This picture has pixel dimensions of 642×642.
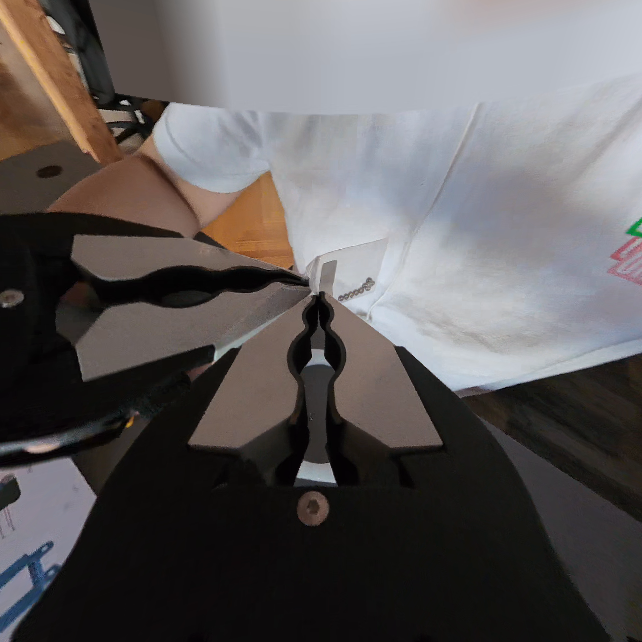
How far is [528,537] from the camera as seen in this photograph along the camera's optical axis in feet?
0.162

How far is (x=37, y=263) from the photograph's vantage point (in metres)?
0.097

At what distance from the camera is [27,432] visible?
0.245ft

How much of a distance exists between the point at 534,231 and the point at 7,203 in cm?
63.9

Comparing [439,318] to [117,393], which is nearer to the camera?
[117,393]

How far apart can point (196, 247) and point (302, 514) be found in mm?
115

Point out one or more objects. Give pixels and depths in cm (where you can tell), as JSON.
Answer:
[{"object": "small clear plastic bag", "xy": [350, 274]}, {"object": "pale label strip", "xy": [328, 276], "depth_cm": 14.7}, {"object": "wooden post", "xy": [52, 80], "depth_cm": 162.3}]

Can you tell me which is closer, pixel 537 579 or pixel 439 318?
pixel 537 579

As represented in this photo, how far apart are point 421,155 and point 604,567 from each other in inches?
14.05

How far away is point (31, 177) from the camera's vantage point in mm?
418

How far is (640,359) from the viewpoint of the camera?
161.0 centimetres

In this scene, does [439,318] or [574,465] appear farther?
[574,465]

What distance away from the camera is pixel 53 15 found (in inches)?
68.74

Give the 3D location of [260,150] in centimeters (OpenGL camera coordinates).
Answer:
(-5.9, 16.5, -26.1)

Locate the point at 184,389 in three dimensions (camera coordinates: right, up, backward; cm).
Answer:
(-5.6, -2.8, -11.1)

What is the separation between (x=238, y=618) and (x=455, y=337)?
0.272 m

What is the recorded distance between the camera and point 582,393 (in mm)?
1460

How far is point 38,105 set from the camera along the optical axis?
270.3 cm
